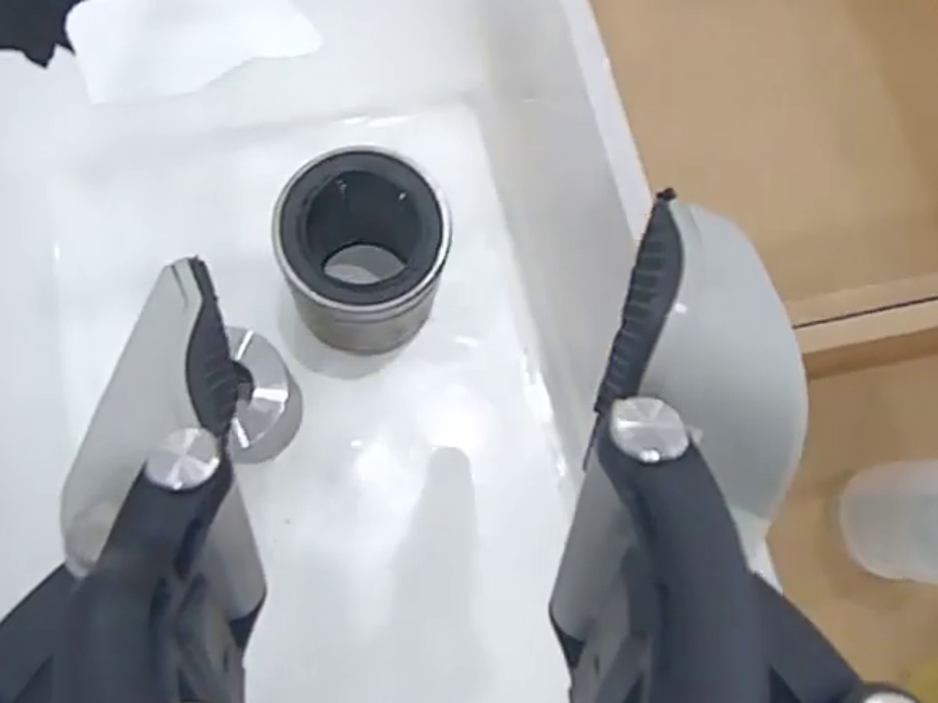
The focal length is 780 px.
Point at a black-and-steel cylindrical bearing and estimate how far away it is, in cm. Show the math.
Position in the image: (360, 229)
Edge pixels: (272, 222), (439, 274)
Size in the image = √((439 - 272)² + (274 - 222)²) = 175 px
Real size ≈ 5.1 cm
Distance = focal length × real size / size in the image = 780 × 5.1 / 175 = 22.7 cm
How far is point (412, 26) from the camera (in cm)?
26.9
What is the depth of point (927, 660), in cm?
25.9
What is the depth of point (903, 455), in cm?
28.0
